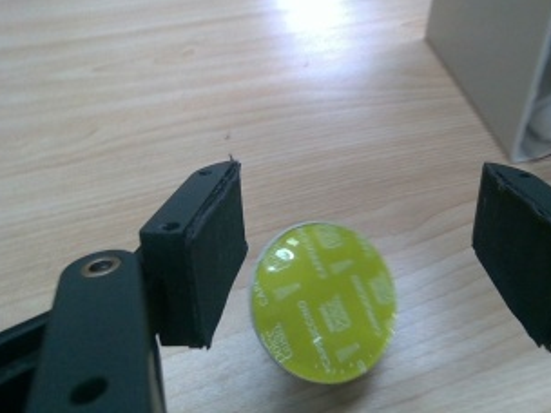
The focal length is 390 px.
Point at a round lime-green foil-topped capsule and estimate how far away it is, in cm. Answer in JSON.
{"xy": [321, 301], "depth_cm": 12.9}
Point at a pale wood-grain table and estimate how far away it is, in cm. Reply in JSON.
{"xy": [87, 87], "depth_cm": 24.7}
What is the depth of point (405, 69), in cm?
25.8
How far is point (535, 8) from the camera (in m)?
0.17
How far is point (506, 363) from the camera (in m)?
0.15
